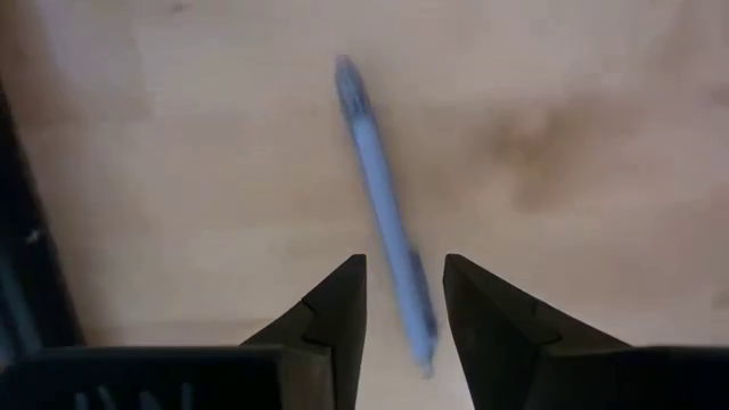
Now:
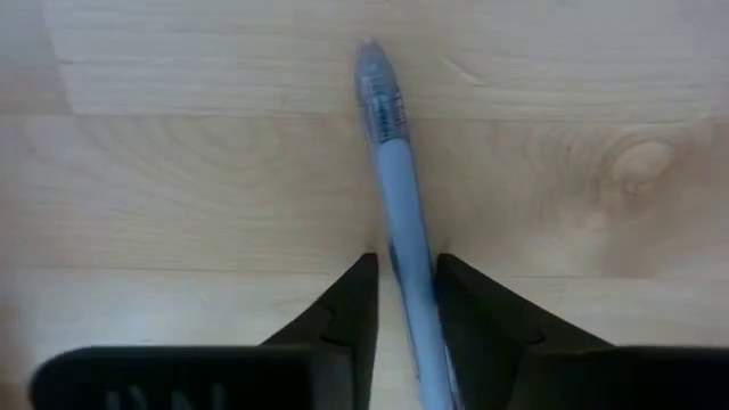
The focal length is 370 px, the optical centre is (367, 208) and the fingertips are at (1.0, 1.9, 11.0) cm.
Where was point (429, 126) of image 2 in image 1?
[387, 110]
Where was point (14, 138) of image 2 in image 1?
[110, 136]
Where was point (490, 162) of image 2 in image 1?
[428, 132]
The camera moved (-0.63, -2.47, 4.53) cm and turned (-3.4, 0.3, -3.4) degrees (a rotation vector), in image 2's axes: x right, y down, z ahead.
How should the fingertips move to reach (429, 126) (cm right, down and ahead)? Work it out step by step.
In image 1: (387, 110)
Lens distortion: small
Without the rotation = (387, 110) rotated by (3.4, -0.3, 3.4) degrees = (392, 87)
Disparity in y = 87 - 126 = -39 px
Pixels from centre = 87 - 208 = -121 px
Depth = (focal length * move down - pixels from centre * move ahead) / disparity = (370 * (-2.47) - (-121) * 4.53) / (-39) = (-913.9 - (-548.13)) / (-39) = -365.77 / (-39) = 9.4 cm
Right of the camera = (x - centre x) * depth / focal length = (429 - 367) * 9.4 / 370 = 1.6 cm
Down from the camera = (y - centre y) * depth / focal length = (126 - 208) * 9.4 / 370 = -2.1 cm
From the fingertips = (right, down, depth) - fingertips = (1.6, -2.1, 9.4) - (1.0, 1.9, 11.0) = (0.6, -4.0, -1.6) cm
Between the fingers? no
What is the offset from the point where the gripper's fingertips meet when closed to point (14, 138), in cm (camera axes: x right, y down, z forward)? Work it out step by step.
In image 1: (110, 136)
Lens distortion: small
Without the rotation = (110, 136) rotated by (3.4, -0.3, 3.4) degrees = (109, 97)
Disparity in x = 109 - 14 = 95 px
Pixels from centre = 109 - 367 = -258 px
Depth = (focal length * move right - pixels from centre * move ahead) / disparity = (370 * (-0.63) - (-258) * 4.53) / 95 = (-233.1 - (-1168.74)) / 95 = 935.64 / 95 = 9.8 cm
Right of the camera = (x - centre x) * depth / focal length = (14 - 367) * 9.8 / 370 = -9.3 cm
Down from the camera = (y - centre y) * depth / focal length = (138 - 208) * 9.8 / 370 = -1.9 cm
From the fingertips = (right, down, depth) - fingertips = (-9.3, -1.9, 9.8) - (1.0, 1.9, 11.0) = (-10.3, -3.8, -1.2) cm
Between the fingers? no
